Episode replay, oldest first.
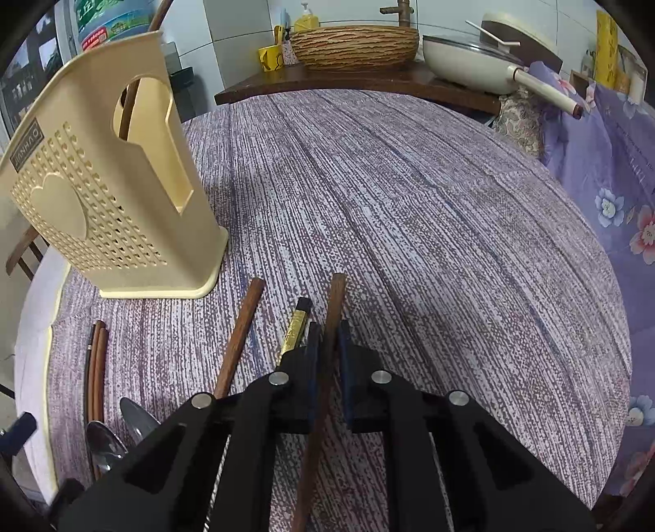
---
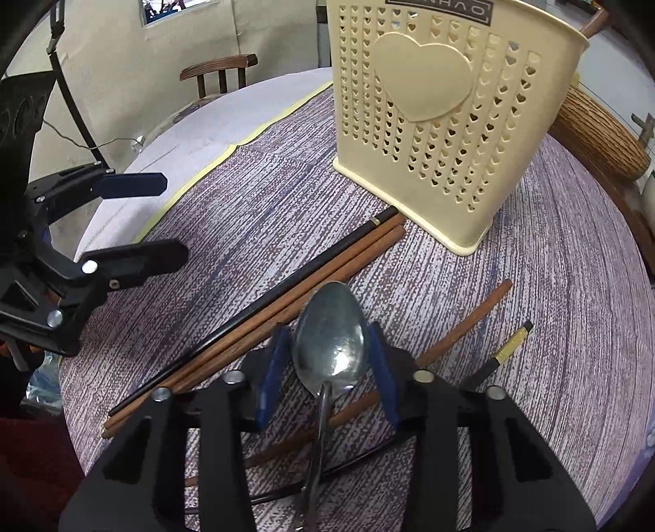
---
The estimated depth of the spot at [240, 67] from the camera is 0.520 m.
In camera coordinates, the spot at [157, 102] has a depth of 0.573 m.
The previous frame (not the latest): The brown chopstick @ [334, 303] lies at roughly 0.138 m from the camera.
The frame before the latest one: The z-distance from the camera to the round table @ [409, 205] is 0.184 m.
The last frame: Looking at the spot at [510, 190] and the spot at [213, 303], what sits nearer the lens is the spot at [510, 190].
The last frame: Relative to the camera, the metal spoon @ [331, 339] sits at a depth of 0.114 m.
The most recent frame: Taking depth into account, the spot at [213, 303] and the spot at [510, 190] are 0.179 m apart.
